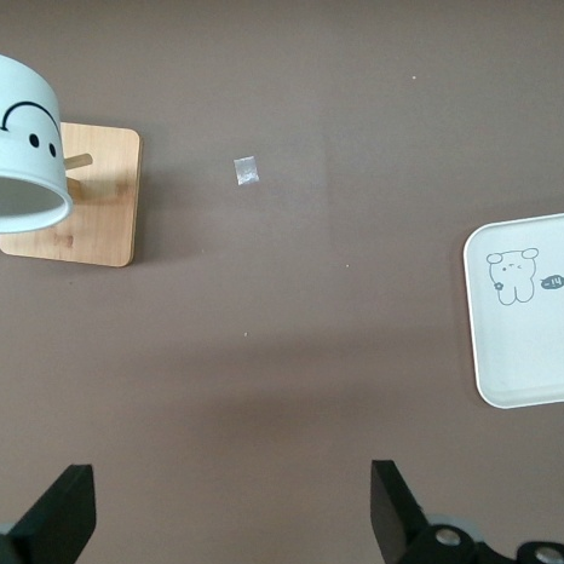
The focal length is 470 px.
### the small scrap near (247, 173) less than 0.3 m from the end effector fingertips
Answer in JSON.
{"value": false}

